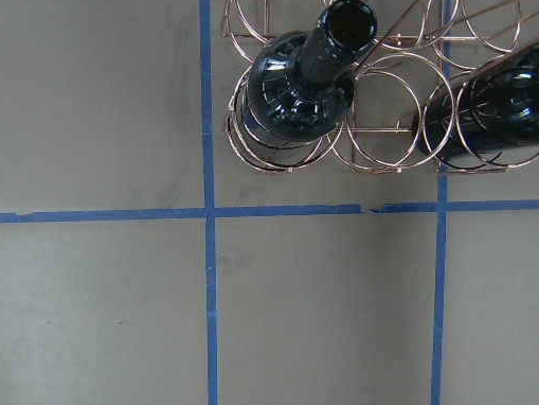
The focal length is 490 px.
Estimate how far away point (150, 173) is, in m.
0.479
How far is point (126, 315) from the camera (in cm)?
49.4
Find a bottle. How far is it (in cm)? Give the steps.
Location: (301, 80)
Opposite edges: (282, 35), (339, 123)
Size in the image = √((339 - 282)² + (123 - 35)²) = 105 px
Real size ≈ 6.7 cm
Depth = focal length · real size / size in the image = 490 · 6.7 / 105 = 31.3 cm
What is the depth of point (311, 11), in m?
0.469
